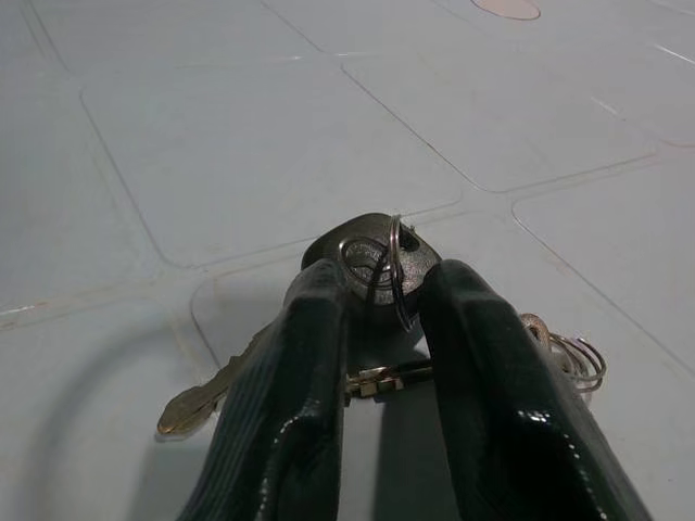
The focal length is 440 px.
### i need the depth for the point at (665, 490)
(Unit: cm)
9.4 cm from the camera.

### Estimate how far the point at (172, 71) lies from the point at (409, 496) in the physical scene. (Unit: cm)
Looks like 17.7 cm.

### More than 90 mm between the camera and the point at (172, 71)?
yep

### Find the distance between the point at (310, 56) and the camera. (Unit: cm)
Looks like 20.5 cm.

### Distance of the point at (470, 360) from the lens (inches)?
Depth: 2.7 in.

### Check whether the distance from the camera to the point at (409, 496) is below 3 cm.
nope

